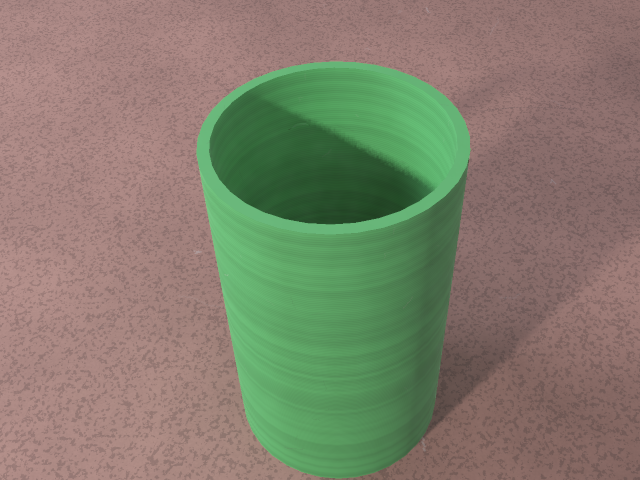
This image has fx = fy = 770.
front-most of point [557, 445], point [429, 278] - Point [429, 278].
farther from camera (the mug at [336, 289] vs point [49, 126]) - Point [49, 126].
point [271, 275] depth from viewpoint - 7 in.
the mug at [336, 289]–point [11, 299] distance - 7 in.
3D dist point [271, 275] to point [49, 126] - 9 in.
